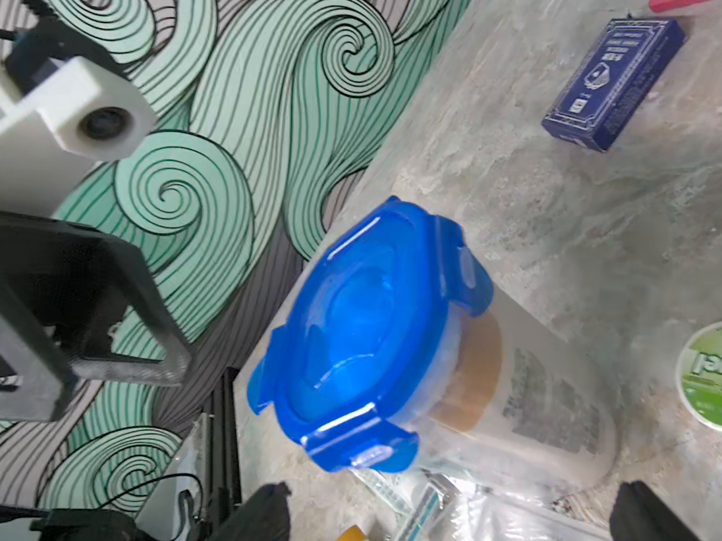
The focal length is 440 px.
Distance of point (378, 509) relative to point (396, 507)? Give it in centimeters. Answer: Just about 2.4 cm.
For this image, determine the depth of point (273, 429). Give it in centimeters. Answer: Its depth is about 51.6 cm.
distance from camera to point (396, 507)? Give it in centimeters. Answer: Roughly 30.6 cm.
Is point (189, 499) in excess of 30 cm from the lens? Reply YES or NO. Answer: YES.
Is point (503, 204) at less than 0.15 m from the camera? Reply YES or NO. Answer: NO.
